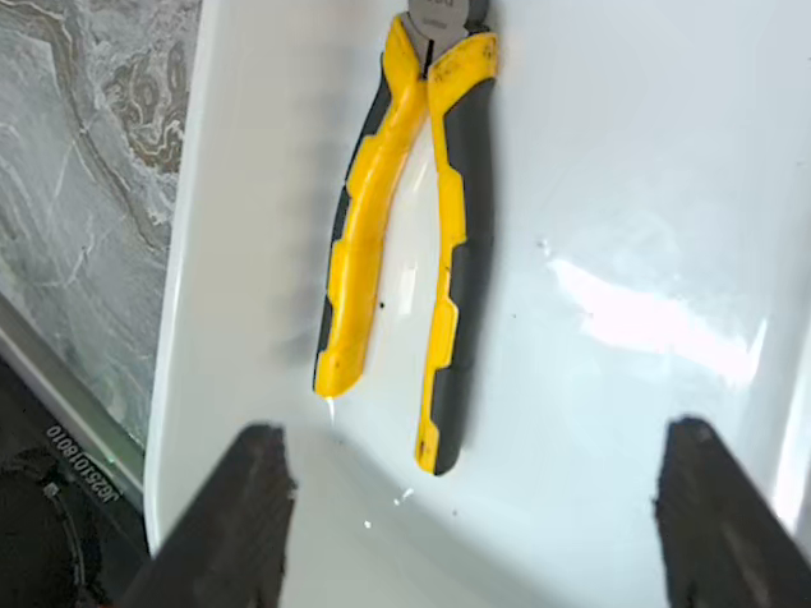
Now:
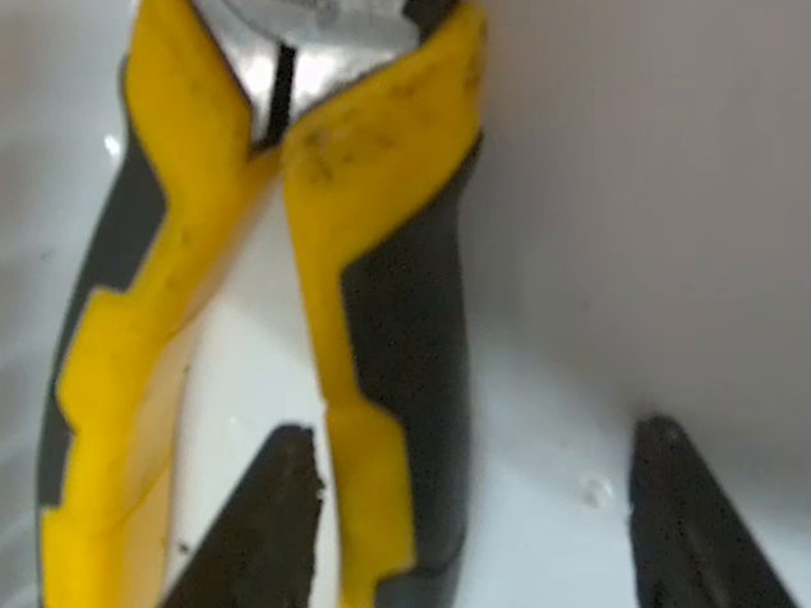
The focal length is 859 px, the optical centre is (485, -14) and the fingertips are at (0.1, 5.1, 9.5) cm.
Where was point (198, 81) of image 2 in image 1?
[406, 54]
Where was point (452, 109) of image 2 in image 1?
[480, 57]
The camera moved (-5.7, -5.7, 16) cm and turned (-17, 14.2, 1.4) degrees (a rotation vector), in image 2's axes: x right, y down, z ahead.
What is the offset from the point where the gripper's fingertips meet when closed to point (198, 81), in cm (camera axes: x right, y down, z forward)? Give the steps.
Match in image 1: (406, 54)
Lens distortion: small, but non-square pixels can throw off triangulation
Estimated depth: about 7.6 cm
Right of the camera = (x - centre x) * depth / focal length = (198 - 485) * 7.6 / 859 = -2.5 cm
Down from the camera = (y - centre y) * depth / focal length = (81 - (-14)) * 7.6 / 859 = 0.8 cm
From the fingertips = (right, down, depth) - fingertips = (-2.5, 0.8, 7.6) - (0.1, 5.1, 9.5) = (-2.6, -4.3, -1.9) cm
Between the fingers? no
